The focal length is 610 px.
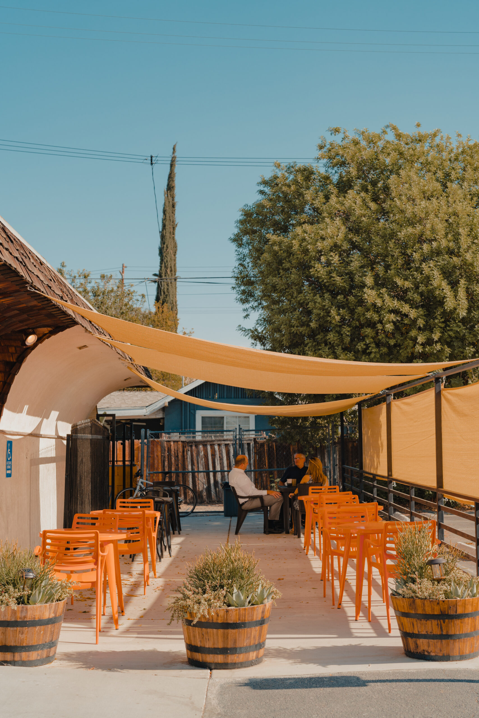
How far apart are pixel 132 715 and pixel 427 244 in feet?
34.9

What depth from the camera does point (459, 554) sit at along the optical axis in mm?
5074

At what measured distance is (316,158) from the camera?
14375mm

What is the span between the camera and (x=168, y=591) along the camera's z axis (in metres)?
6.22

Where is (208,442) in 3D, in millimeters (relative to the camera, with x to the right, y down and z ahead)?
(-837, 2253, 16578)

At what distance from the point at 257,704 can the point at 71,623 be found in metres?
2.33

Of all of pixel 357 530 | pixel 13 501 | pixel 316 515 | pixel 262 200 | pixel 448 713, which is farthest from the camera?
pixel 262 200

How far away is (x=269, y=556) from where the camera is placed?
806 cm

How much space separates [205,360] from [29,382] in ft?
7.01

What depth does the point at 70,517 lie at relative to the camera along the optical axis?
866cm

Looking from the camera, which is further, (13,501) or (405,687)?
(13,501)

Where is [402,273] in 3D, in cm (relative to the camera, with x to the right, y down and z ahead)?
(320, -168, 1202)

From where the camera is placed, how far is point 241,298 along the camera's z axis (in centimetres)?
1534

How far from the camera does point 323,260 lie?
41.6ft

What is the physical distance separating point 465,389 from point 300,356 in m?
1.56

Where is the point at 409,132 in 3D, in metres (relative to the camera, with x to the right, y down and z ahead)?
(3.93, -5.24, 14.19)

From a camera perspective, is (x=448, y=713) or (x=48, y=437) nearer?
(x=448, y=713)

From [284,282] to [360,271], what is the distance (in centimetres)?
169

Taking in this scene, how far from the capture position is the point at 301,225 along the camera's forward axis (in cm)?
1362

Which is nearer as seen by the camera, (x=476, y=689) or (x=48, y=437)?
(x=476, y=689)

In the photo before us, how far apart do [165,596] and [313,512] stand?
2660 millimetres

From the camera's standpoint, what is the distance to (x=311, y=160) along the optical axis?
14.5m

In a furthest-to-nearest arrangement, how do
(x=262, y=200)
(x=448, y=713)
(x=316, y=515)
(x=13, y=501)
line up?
(x=262, y=200) → (x=316, y=515) → (x=13, y=501) → (x=448, y=713)
